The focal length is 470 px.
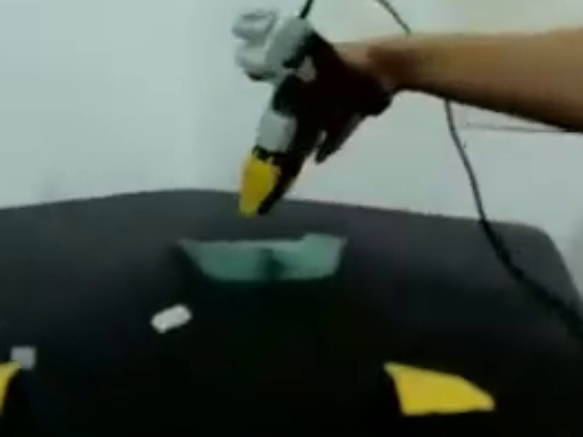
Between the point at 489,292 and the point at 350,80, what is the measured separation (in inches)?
8.31

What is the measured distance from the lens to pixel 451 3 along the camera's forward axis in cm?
70.1

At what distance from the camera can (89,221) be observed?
533 mm

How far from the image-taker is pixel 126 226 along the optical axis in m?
0.53

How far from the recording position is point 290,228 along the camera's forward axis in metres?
0.59

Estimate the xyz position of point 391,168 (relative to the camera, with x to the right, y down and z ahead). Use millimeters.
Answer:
(174, -81, 784)

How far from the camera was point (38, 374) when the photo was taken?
0.19m

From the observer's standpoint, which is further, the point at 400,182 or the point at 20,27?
the point at 400,182

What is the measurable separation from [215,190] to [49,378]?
747 mm

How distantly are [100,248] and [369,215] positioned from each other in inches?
17.22

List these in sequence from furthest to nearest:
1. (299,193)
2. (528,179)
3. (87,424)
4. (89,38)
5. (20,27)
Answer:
(299,193) > (528,179) > (89,38) > (20,27) > (87,424)

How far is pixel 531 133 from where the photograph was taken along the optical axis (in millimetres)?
691

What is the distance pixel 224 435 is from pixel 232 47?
0.81m

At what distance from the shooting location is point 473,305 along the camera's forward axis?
0.33 m

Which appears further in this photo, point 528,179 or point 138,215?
point 528,179

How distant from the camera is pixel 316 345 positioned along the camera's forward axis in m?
0.26

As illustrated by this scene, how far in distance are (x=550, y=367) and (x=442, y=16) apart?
65.0 centimetres

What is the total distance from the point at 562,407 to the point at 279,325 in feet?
0.58

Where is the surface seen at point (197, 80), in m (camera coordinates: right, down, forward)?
(-0.187, -0.279, 0.894)

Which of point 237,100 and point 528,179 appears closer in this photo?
point 528,179

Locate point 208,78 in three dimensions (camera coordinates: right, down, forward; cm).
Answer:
(-16.2, -27.9, 88.5)

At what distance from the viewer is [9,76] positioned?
527 mm

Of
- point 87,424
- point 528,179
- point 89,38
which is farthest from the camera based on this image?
point 528,179
